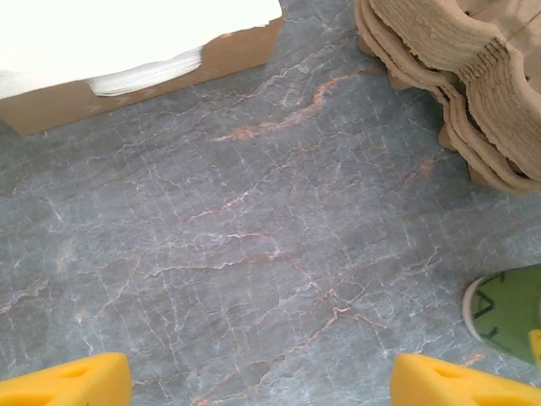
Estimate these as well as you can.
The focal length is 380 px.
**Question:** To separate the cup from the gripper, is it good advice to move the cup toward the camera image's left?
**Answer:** no

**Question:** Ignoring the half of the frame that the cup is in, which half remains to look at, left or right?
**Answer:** left

